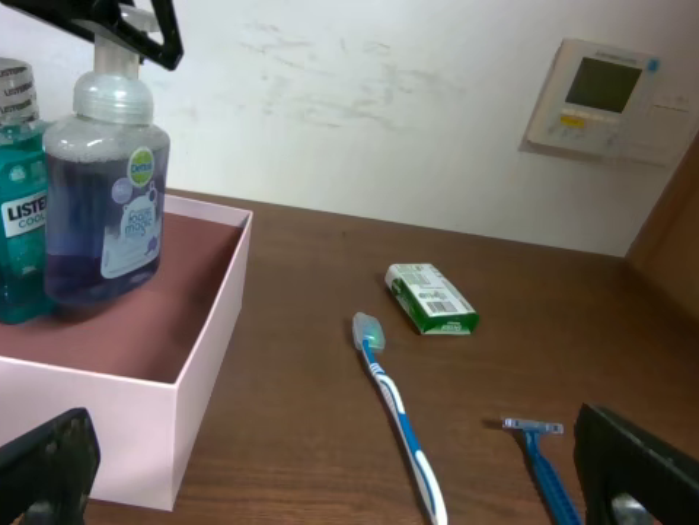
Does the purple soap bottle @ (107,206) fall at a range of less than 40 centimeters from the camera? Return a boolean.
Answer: true
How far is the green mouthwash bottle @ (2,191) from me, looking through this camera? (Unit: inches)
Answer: around 10.9 inches
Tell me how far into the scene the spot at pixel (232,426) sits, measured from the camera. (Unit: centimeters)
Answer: around 29.7 centimeters
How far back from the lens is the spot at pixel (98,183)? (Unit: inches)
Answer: around 9.7 inches
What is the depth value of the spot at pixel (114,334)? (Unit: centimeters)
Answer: around 34.1 centimeters
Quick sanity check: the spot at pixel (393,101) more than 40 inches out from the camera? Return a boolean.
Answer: false
